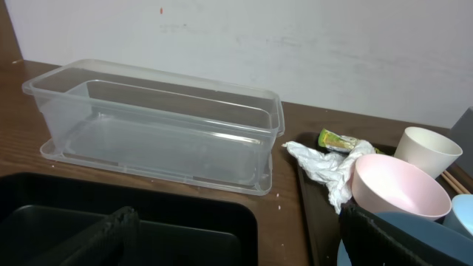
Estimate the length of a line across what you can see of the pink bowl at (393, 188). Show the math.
Real size ≈ 12.0 cm
Edge pixels: (352, 180), (445, 192)
Size in pixels = √((445 − 352)² + (192 − 180)²) = 94 px
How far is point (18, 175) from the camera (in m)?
0.252
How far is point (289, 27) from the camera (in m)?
0.541
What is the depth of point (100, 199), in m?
0.267
